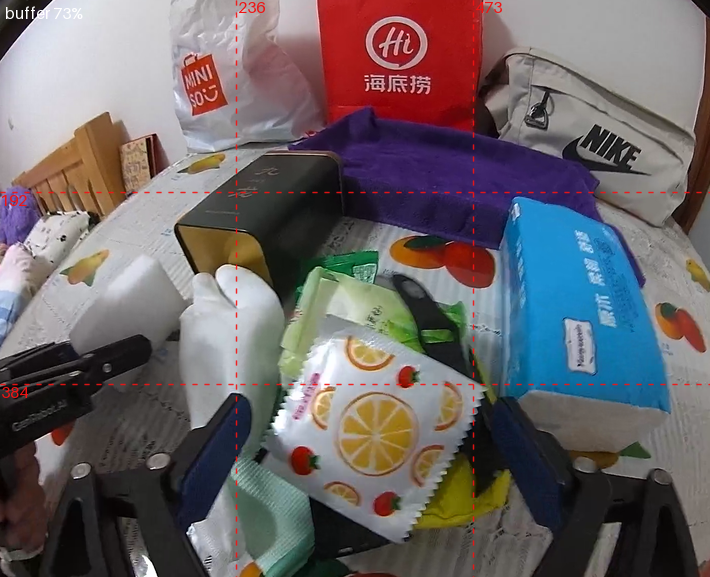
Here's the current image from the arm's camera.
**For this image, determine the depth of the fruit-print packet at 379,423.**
~92 mm.

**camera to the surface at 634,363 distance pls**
~93 mm.

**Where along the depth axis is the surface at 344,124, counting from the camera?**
~399 mm.

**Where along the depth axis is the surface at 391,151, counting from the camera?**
~381 mm.

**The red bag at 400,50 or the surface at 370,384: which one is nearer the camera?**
The surface at 370,384.

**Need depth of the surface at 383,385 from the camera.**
~94 mm.

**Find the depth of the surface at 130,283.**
~155 mm.

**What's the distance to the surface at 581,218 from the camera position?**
~169 mm.

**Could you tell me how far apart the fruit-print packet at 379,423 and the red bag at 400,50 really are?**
~446 mm.

